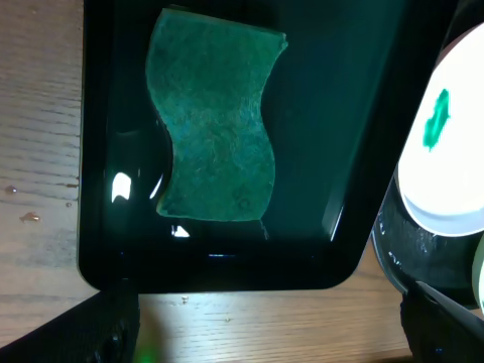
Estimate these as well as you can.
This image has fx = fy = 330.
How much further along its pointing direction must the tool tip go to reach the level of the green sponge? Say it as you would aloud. Eleven centimetres
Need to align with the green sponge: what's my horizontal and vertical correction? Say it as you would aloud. Left: three centimetres, then up: six centimetres
